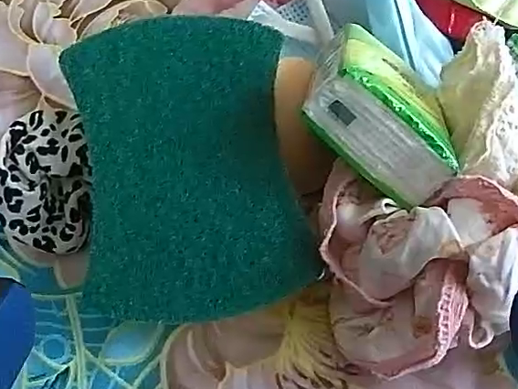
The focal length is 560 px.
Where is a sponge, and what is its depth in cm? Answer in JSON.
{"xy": [185, 169], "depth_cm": 16.9}
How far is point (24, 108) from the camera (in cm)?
26.9
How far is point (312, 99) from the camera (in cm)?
15.9
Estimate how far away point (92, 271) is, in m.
0.155
